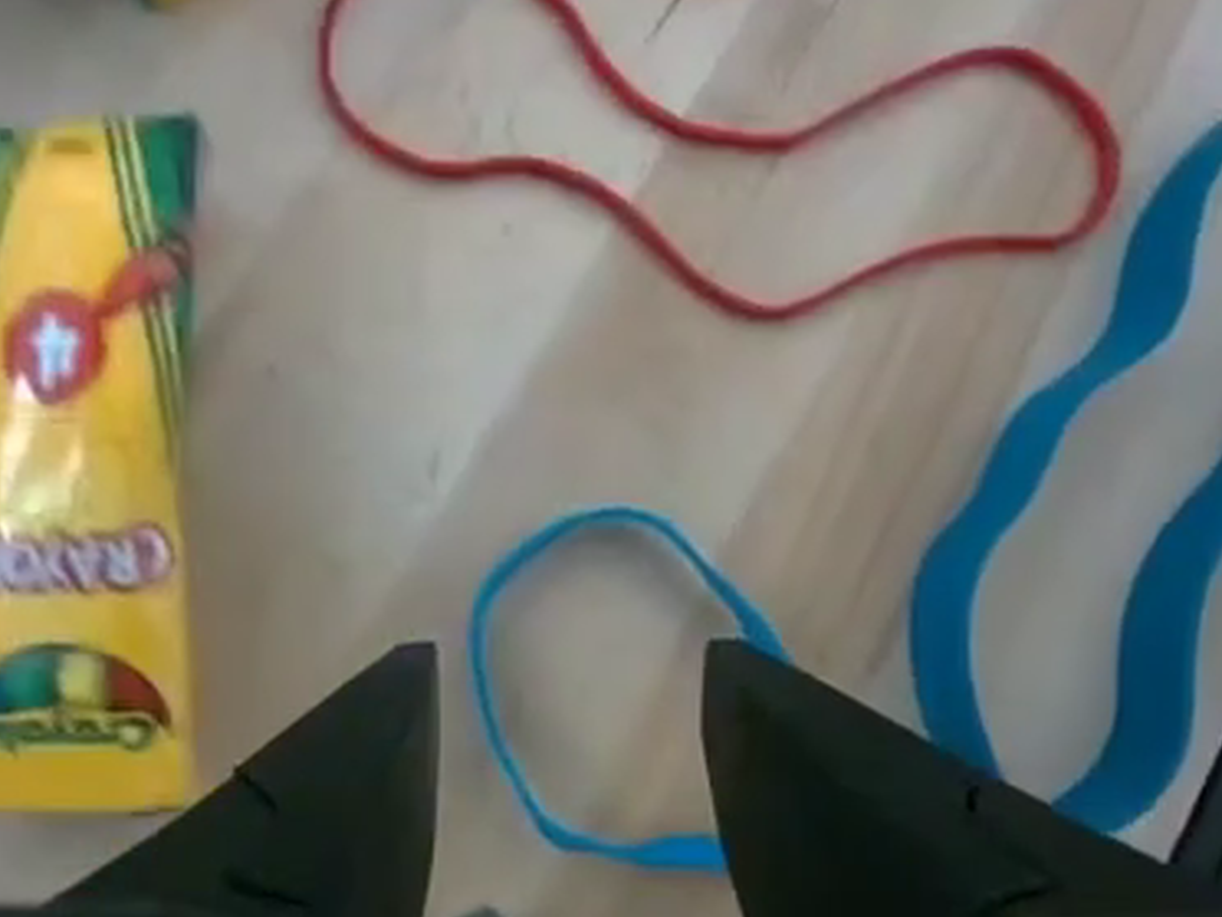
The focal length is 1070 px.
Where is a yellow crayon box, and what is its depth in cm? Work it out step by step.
Pixel: (73, 698)
Endpoints: (67, 810), (74, 123)
Span in pixels = sqrt((74 - 67)^2 + (810 - 123)^2) = 687 px
True span: about 9.0 cm
Distance from the camera = focal length * true span / span in pixels = 1070 * 9.0 / 687 = 14.0 cm
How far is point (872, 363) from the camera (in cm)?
17.9
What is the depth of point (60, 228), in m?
0.138
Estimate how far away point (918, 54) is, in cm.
18.5
